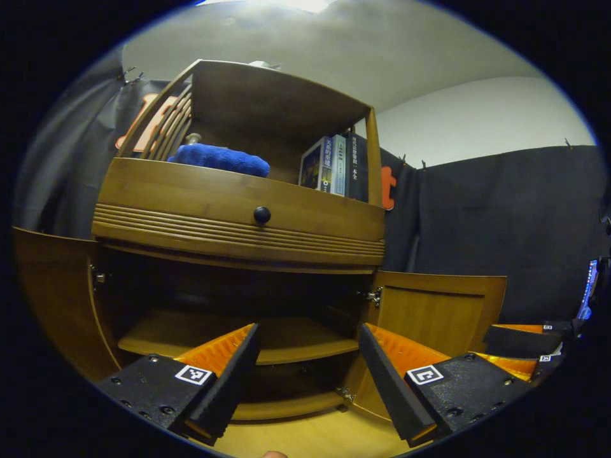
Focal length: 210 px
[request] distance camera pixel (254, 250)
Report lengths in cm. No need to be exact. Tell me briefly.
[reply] The estimated depth of pixel (254, 250) from the camera is 29 centimeters.
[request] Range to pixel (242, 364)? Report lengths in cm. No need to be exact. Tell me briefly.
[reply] The camera sees pixel (242, 364) at a depth of 9 centimeters.
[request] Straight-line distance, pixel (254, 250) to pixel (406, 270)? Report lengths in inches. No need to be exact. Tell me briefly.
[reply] Taking depth into account, pixel (254, 250) and pixel (406, 270) are 42 inches apart.
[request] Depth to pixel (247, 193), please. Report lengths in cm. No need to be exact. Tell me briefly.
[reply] The range from the camera to pixel (247, 193) is 30 centimeters.
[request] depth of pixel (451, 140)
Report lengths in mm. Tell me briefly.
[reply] Pixel (451, 140) has a depth from the camera of 1088 millimeters.
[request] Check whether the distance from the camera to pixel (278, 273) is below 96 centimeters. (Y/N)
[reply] Y
